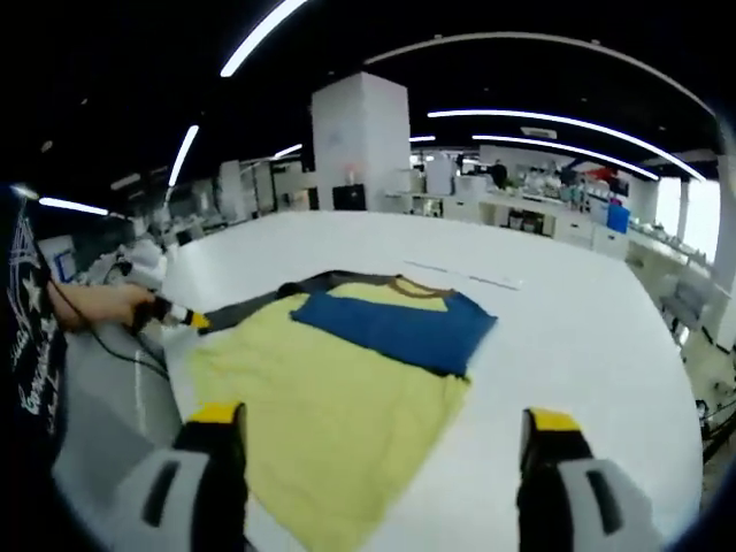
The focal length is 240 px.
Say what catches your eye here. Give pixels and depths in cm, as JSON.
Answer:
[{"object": "yellow shirt", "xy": [334, 426], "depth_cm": 21.9}]

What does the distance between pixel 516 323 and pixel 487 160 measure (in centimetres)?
666.6

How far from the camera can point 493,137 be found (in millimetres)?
4703

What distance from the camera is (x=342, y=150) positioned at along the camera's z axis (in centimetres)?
289.5

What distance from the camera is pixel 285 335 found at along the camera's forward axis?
1.189 feet

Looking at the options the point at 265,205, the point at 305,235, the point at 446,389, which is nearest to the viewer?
the point at 446,389

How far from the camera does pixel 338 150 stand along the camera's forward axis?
2.927 meters

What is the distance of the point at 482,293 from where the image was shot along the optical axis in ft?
1.458

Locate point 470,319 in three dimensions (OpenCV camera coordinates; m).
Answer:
(0.144, 0.037, 0.364)

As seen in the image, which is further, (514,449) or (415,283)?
(415,283)

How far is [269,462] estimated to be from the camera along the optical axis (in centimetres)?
17.4

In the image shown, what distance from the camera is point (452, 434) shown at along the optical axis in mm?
201

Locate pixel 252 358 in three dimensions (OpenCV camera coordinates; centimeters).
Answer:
(-18.8, 9.2, 31.4)

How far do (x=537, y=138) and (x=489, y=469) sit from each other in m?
6.903

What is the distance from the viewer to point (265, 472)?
0.165m

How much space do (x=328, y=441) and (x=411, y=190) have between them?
9.438 feet

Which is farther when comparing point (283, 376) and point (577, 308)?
point (577, 308)

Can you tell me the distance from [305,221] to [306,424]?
129.9 cm
